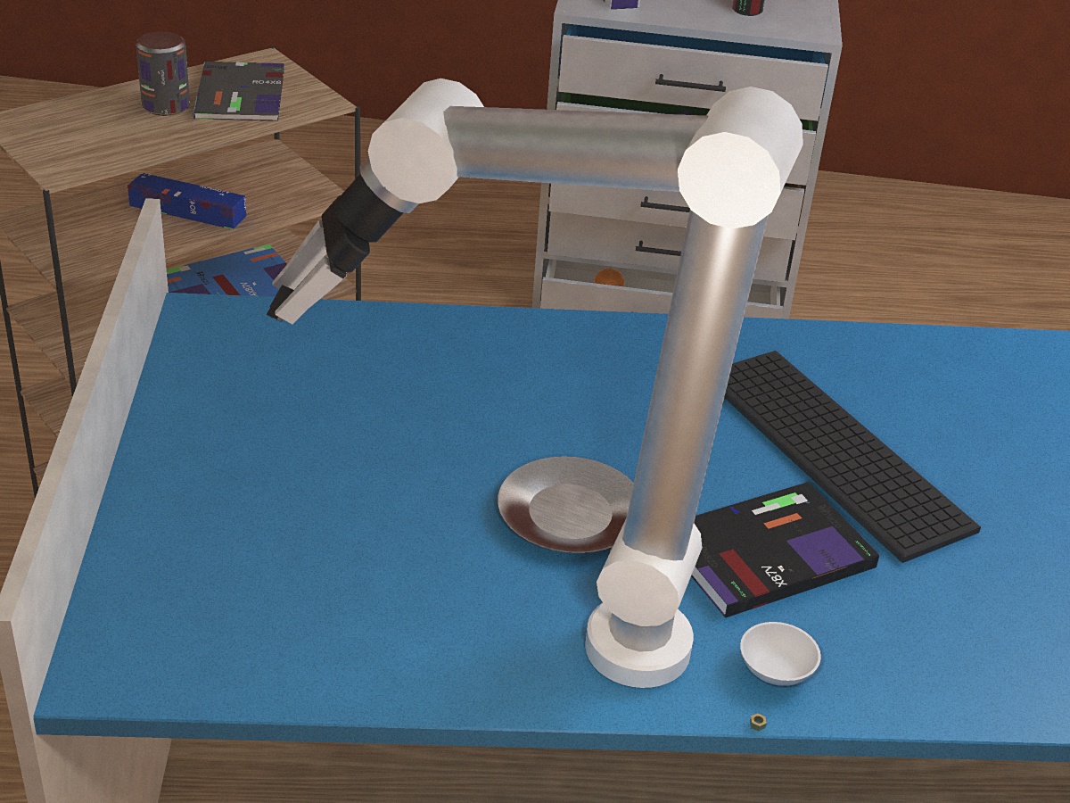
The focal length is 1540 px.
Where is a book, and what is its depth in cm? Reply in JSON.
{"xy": [776, 549], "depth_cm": 189.6}
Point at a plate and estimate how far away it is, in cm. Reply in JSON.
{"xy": [566, 503], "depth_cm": 196.6}
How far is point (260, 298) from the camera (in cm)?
230.6
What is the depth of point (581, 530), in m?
1.926
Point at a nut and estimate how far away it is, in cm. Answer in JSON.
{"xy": [759, 719], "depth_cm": 169.5}
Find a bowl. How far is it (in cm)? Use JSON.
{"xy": [779, 653], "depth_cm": 177.7}
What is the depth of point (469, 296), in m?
3.610
